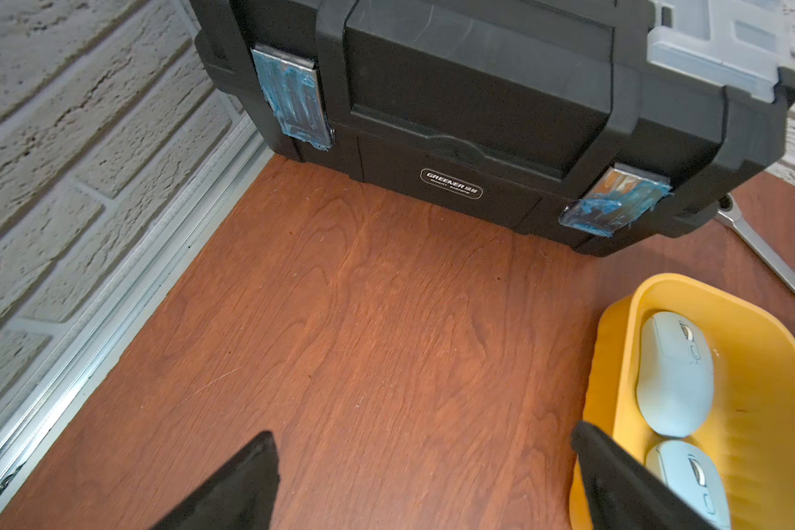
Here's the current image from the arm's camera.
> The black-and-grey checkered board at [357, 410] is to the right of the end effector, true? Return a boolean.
I can't tell, because I don't see any black-and-grey checkered board.
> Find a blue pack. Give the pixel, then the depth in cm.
I don't see any blue pack in this image.
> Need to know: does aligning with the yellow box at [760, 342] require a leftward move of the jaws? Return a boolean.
false
